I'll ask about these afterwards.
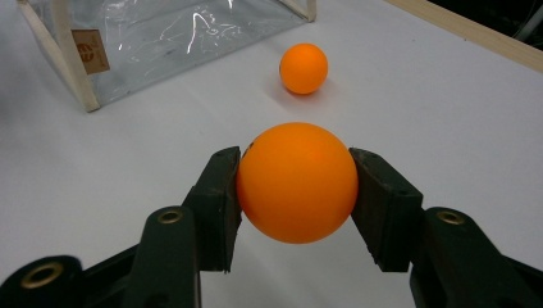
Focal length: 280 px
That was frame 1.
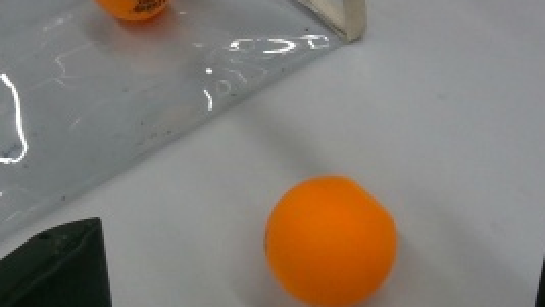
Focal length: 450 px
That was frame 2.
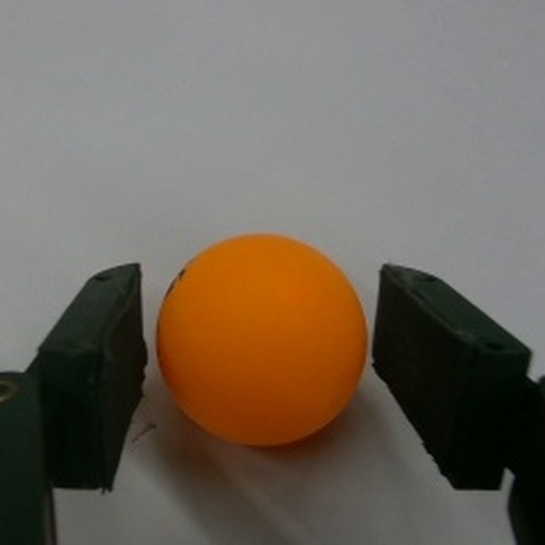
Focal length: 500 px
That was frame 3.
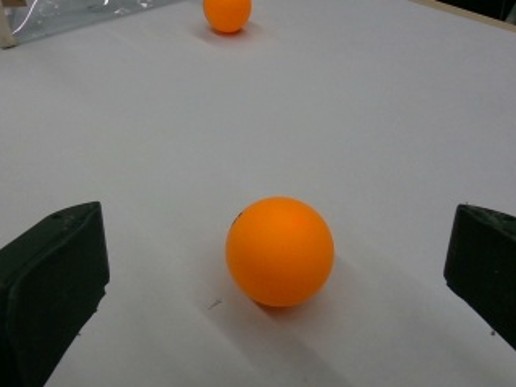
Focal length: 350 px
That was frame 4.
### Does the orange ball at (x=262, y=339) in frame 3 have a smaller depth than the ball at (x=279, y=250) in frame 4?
yes

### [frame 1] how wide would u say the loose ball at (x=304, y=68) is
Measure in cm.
3.8cm

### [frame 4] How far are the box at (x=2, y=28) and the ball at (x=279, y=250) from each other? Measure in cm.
27.8cm

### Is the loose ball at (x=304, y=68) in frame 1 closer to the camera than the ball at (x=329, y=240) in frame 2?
no

